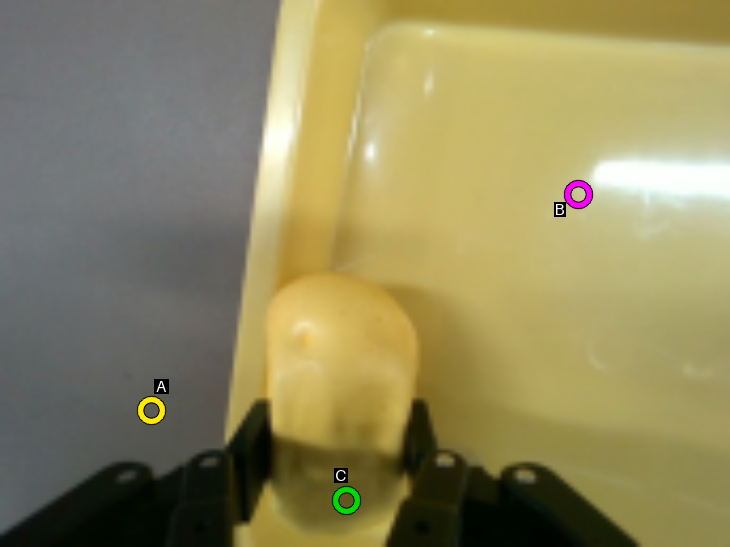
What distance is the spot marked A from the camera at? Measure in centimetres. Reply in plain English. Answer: The camera's distance to the spot marked A comes out to 23.3 cm.
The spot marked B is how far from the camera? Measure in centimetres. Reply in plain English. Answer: The depth at the spot marked B is 16.8 cm.
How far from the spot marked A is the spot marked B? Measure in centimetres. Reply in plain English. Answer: Measured point to point, the spot marked B and the spot marked A are 23.0 cm apart.
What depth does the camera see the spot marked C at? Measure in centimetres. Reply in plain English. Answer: In this image, the depth of the spot marked C is roughly 13.5 cm.
